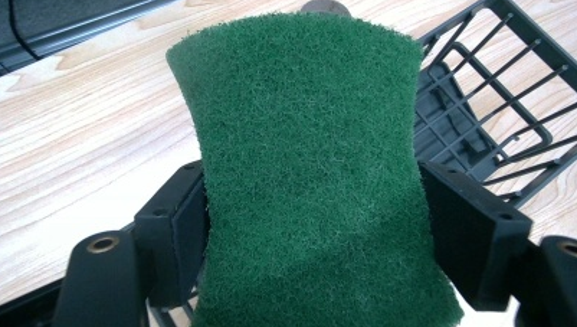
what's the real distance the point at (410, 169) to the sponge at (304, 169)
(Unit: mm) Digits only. 27
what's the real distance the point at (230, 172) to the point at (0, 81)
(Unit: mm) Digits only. 287
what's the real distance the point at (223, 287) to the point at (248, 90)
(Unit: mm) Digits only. 45
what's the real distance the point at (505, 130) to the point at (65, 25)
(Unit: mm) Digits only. 1266
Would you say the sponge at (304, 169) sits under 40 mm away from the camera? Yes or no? No.
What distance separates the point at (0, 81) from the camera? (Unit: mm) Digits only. 247
